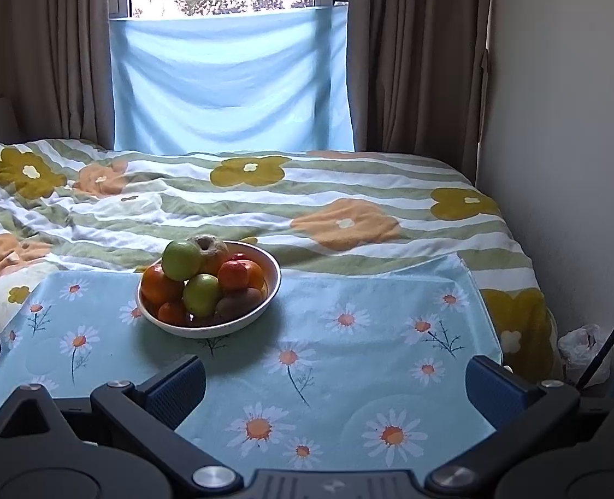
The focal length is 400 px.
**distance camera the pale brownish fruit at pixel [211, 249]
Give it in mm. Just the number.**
547

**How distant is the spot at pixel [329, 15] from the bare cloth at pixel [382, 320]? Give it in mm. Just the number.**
1476

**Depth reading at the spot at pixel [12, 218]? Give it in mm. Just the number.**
1088

